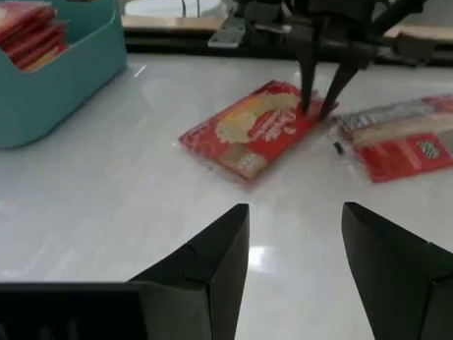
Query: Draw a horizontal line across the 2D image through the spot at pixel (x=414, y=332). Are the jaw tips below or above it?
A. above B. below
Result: A
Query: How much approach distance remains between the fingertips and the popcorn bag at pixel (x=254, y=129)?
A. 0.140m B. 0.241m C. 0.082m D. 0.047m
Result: B
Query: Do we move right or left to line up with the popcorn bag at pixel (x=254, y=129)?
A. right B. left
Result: B
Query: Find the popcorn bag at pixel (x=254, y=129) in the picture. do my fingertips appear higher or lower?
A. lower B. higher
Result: A
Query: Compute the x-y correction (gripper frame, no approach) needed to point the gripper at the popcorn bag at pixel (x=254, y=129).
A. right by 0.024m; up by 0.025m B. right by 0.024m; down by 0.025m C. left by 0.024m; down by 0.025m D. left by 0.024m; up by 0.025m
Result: C
